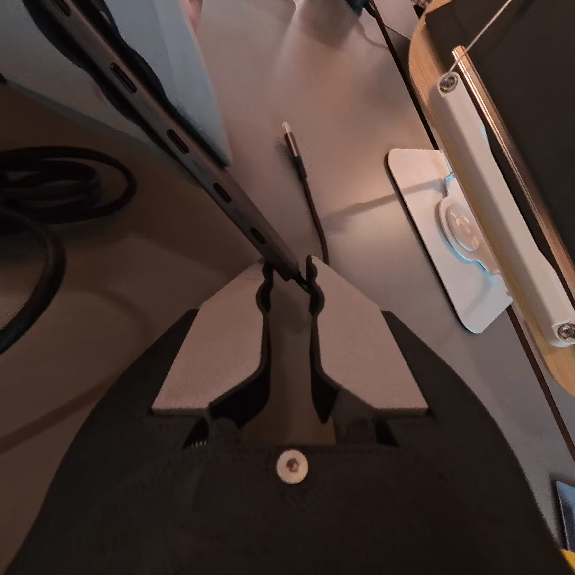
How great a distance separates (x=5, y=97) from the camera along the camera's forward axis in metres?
0.132

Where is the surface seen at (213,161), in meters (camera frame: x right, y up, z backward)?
(-0.028, 0.049, -0.102)

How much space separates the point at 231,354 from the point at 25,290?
0.345ft

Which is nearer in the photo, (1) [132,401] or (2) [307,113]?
(1) [132,401]

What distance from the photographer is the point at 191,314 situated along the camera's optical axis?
3.65 inches

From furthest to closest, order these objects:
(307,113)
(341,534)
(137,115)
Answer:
(307,113) > (137,115) > (341,534)

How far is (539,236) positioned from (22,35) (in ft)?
0.917

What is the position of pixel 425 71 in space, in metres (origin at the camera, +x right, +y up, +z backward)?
(0.111, 0.173, -0.209)

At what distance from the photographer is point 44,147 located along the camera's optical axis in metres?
0.115

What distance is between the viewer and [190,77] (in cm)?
8.7

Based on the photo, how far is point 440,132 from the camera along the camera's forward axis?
0.207 metres

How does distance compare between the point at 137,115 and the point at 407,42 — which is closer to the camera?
the point at 137,115

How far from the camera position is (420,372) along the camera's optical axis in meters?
0.072

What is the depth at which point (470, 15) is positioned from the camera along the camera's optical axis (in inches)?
7.54

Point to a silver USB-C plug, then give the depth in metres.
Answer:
[291, 144], 0.215 metres

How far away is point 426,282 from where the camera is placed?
0.270 metres

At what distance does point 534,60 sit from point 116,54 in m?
0.257

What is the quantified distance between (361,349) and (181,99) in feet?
0.326
